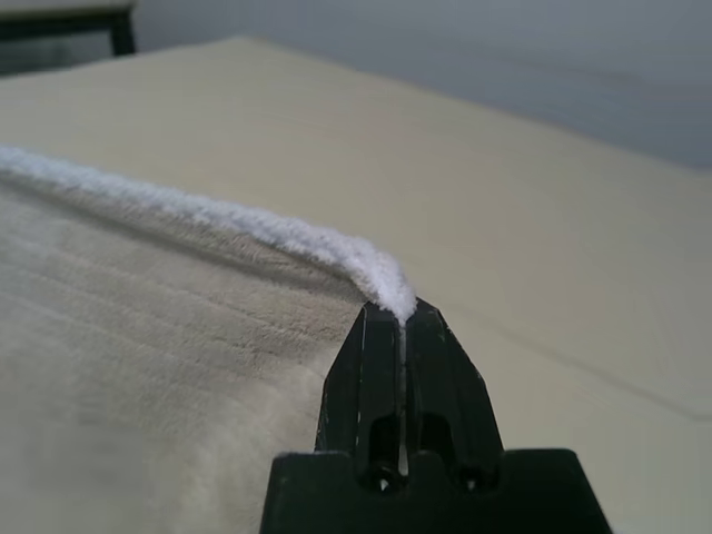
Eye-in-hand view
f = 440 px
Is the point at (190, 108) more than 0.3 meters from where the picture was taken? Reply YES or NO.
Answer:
YES
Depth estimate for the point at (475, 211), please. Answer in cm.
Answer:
53.8 centimeters
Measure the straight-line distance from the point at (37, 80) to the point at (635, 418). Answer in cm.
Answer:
83.8 centimeters
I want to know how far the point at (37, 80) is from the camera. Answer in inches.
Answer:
25.0 inches
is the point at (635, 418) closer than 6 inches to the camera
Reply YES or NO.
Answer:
NO
